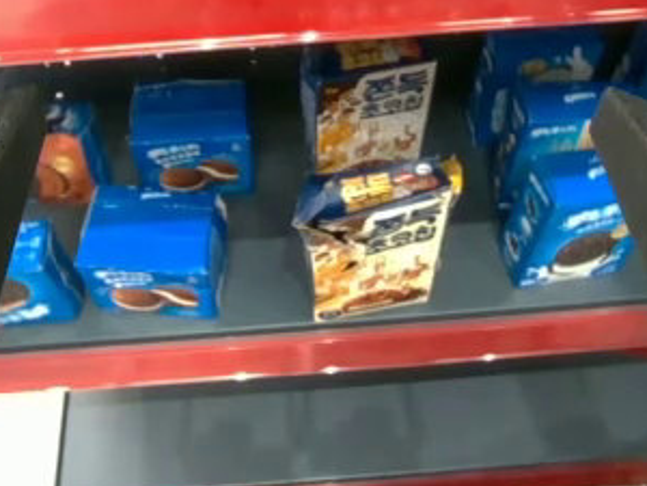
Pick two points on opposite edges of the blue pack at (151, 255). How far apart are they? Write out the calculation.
Real size ≈ 10.3 cm
Endpoints: (147, 311), (156, 190)
Apparent size = √((156 - 147)² + (311 - 190)²) = 121 px
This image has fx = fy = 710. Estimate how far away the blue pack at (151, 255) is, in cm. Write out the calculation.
Depth = focal length × real size / apparent size = 710 × 10.3 / 121 = 60.4 cm
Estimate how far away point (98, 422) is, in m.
0.959
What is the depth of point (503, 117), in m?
0.639
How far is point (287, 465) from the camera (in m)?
0.921
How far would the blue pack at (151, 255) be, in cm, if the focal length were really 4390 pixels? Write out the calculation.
Depth = focal length × real size / apparent size = 4390 × 10.3 / 121 = 373.7 cm
